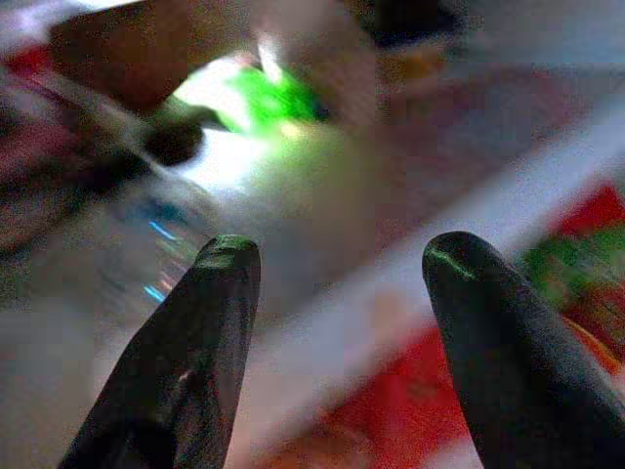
**Question:** More than 46 centimeters between the camera and the spot at (x=424, y=402)?
**Answer:** Nope.

**Question:** Which one is more distant from the lens: the spot at (x=177, y=330) or the spot at (x=50, y=170)?
**Answer:** The spot at (x=50, y=170).

**Question:** What distance separates the spot at (x=523, y=229) from the camera?
**Answer:** Approx. 20.7 centimeters.

**Question:** Which one is closer up, the spot at (x=550, y=350) or the spot at (x=301, y=89)?
**Answer:** The spot at (x=550, y=350).

**Question:** What's the spatial distance between the spot at (x=550, y=350) and the spot at (x=301, y=89)?
**Answer:** Approx. 33.6 centimeters.

**Question:** If I'm looking through this camera, how far away is the spot at (x=149, y=49)?
**Answer:** Approx. 30.2 centimeters.

**Question:** What distance is there between the spot at (x=523, y=229) and the spot at (x=149, y=49)?
**Answer:** Approx. 28.9 centimeters.

